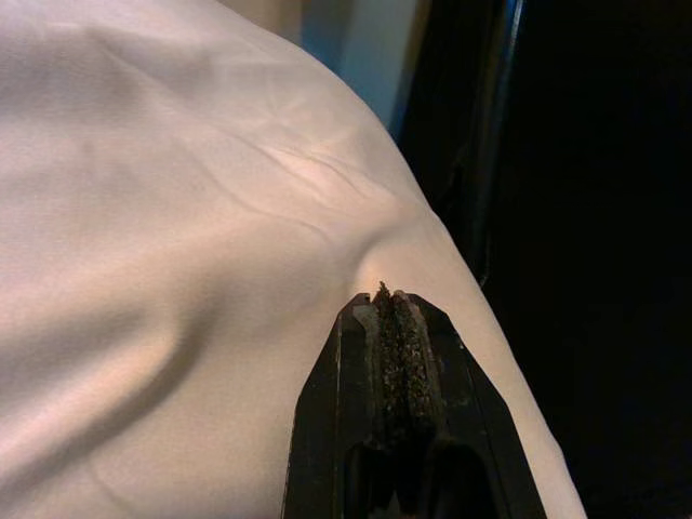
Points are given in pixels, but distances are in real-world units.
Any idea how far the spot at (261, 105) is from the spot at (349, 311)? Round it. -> Around 11 centimetres.
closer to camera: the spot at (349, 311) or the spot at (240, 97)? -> The spot at (349, 311).
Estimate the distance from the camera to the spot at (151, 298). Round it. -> Around 9 centimetres.
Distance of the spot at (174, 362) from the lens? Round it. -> Around 8 centimetres.
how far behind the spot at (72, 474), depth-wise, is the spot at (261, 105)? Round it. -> Around 10 centimetres.
